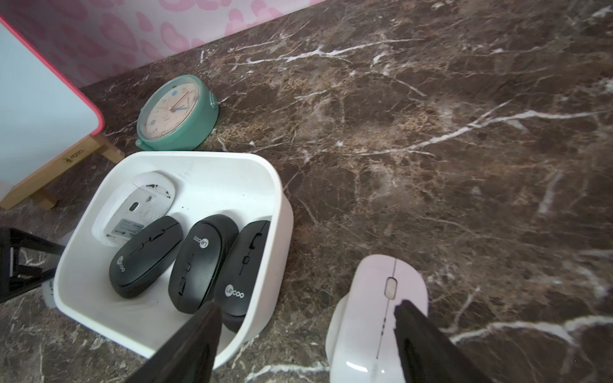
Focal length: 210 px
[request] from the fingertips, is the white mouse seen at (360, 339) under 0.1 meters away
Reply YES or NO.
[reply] YES
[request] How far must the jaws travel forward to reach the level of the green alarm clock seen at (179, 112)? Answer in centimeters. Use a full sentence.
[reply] Depth-wise, along the approach, the green alarm clock seen at (179, 112) lies in front of the fingers by 27.4 centimeters.
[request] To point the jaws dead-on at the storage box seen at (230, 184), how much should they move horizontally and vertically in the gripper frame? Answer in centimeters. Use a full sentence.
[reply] Aligning the claw with the storage box seen at (230, 184) in the tool frame takes 9.1 centimeters to the left and 2.0 centimeters down.
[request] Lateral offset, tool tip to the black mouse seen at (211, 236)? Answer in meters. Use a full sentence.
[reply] Relative to the jaws, the side-to-side position of the black mouse seen at (211, 236) is 0.098 meters to the left.
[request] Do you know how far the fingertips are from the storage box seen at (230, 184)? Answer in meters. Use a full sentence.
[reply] The straight-line distance between the gripper tips and the storage box seen at (230, 184) is 0.197 meters.
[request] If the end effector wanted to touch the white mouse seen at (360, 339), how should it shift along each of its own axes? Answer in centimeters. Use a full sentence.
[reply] Using the gripper's own axes, the move from the fingertips to the white mouse seen at (360, 339) is 4.0 centimeters to the right, 6.8 centimeters down and 3.0 centimeters forward.
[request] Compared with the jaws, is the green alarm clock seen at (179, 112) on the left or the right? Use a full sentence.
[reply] Relative to the gripper, the green alarm clock seen at (179, 112) is on the left.
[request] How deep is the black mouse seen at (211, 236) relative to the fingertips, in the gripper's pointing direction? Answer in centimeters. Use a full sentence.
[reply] The approach depth from the fingertips to the black mouse seen at (211, 236) is about 11.8 centimeters.
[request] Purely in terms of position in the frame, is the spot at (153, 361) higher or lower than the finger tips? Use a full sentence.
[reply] The spot at (153, 361) is lower in the frame.
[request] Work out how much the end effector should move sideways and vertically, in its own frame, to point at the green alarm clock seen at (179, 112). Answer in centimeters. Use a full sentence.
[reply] The alignment correction needed for the green alarm clock seen at (179, 112) in gripper coordinates is 18.9 centimeters to the left and 4.4 centimeters up.
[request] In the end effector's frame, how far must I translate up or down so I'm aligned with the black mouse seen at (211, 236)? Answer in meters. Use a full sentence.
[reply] The gripper's vertical error to the black mouse seen at (211, 236), expressed in its own frame, is 0.051 meters down.
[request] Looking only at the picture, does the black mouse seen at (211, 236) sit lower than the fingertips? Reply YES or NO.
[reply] NO.
